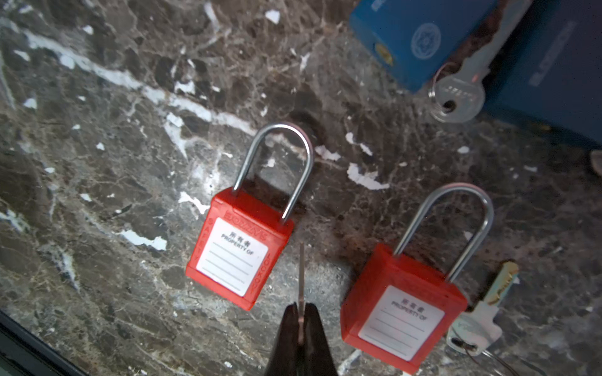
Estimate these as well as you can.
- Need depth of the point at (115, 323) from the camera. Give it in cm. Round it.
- I'd say 15 centimetres.
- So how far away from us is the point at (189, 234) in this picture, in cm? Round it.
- About 13 centimetres from the camera.
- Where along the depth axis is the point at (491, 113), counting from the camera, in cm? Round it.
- Roughly 9 centimetres.
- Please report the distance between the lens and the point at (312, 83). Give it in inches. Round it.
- Somewhere near 4 inches.
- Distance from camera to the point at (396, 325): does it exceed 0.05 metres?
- yes
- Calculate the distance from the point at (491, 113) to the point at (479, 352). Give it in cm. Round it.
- Roughly 12 centimetres.
